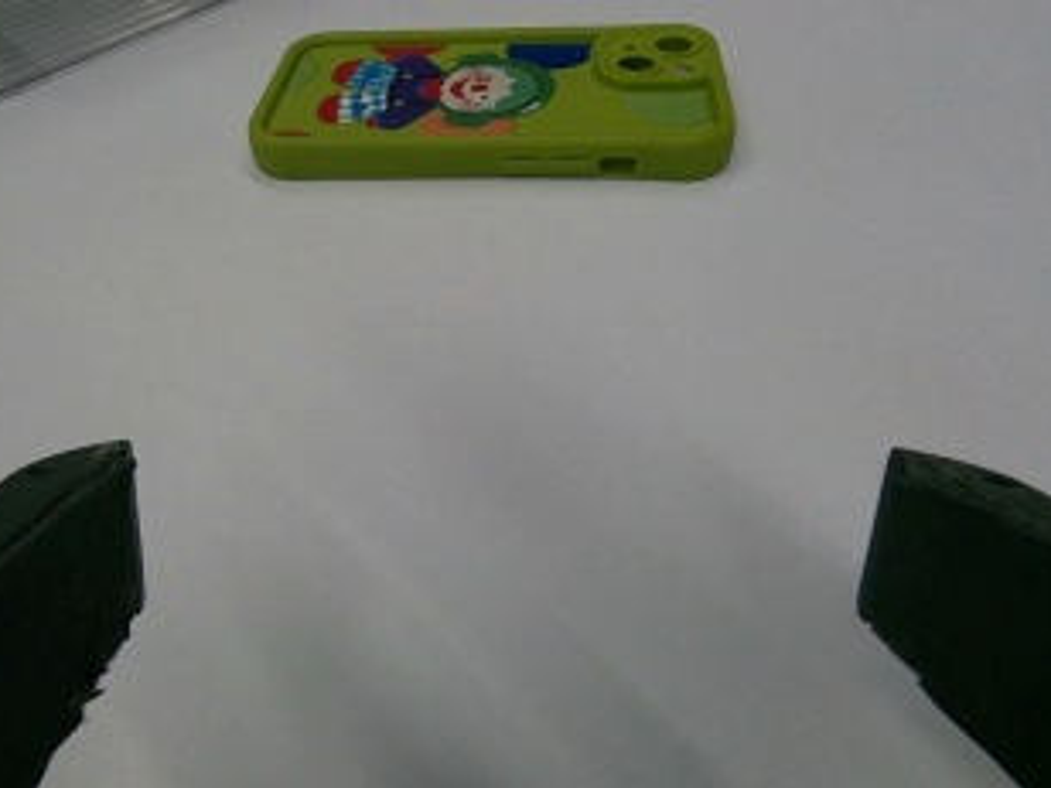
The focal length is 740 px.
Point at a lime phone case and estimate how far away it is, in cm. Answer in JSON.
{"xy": [469, 100], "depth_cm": 24.1}
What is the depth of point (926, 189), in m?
0.210
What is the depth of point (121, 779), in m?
0.130
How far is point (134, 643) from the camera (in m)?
0.146
